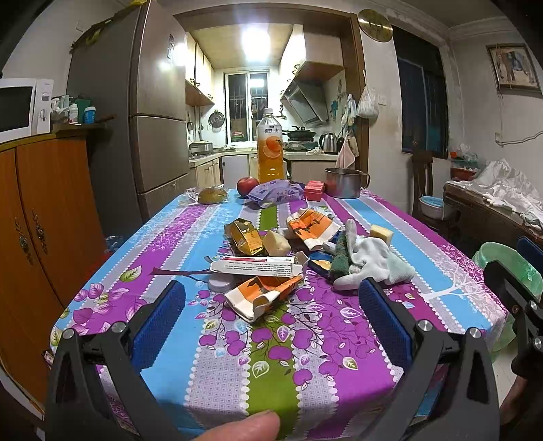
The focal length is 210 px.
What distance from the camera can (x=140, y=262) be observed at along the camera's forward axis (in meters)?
0.340

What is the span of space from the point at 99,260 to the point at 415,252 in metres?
1.139

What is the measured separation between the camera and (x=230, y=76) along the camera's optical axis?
302.7cm

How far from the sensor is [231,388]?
143mm

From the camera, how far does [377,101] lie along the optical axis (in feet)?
4.219

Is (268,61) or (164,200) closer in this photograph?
(164,200)

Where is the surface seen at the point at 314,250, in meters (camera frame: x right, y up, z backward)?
(0.074, -0.052, -0.352)

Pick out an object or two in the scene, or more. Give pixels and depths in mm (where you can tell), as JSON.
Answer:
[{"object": "wooden cabinet", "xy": [42, 217]}, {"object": "crumpled orange carton", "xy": [262, 297], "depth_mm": 208}, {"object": "white toothpaste box", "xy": [252, 266], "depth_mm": 273}, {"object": "juice bottle", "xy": [270, 149], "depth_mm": 637}, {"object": "gold wrapper", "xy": [245, 237]}, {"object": "white cloth", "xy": [372, 264], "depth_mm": 254}]

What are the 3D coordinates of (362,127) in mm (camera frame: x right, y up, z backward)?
(699, 715, -1385)

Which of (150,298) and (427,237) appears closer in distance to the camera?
(150,298)

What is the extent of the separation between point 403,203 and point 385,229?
5.264 feet

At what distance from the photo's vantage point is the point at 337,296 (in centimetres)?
25.9

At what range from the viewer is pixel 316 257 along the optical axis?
0.328 meters

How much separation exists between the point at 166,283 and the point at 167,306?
237 mm

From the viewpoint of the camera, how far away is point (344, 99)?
164.3 cm

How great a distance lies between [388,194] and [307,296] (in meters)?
1.647

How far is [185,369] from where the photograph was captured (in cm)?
15.9

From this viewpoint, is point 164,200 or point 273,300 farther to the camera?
point 164,200
